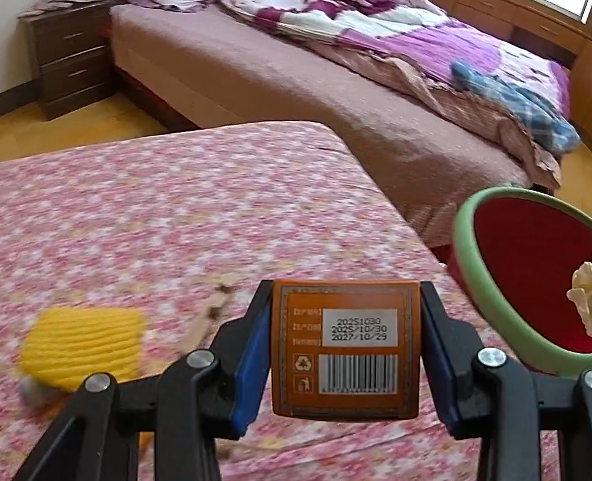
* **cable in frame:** 0
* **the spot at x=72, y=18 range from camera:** 1.21 metres
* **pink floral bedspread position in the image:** x=119, y=220
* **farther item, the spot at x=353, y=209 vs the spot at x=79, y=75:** The spot at x=79, y=75
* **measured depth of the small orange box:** 0.10 metres
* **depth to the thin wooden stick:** 0.26 metres
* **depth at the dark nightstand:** 1.32 metres
